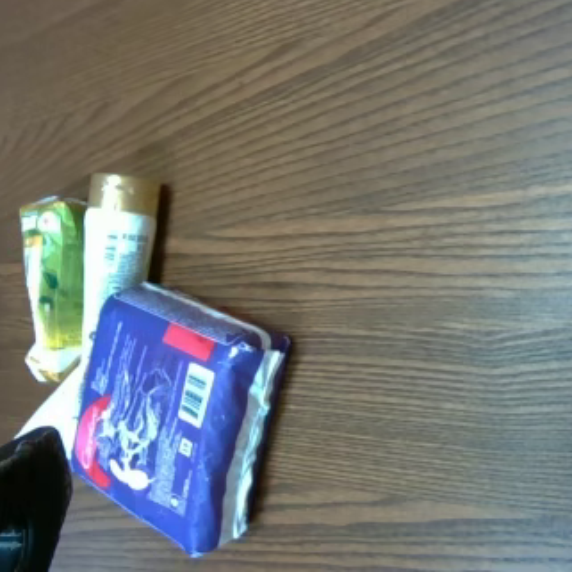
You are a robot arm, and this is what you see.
fingertip-to-green packet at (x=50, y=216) lateral offset: 218 mm left
the green packet camera distance: 424 mm
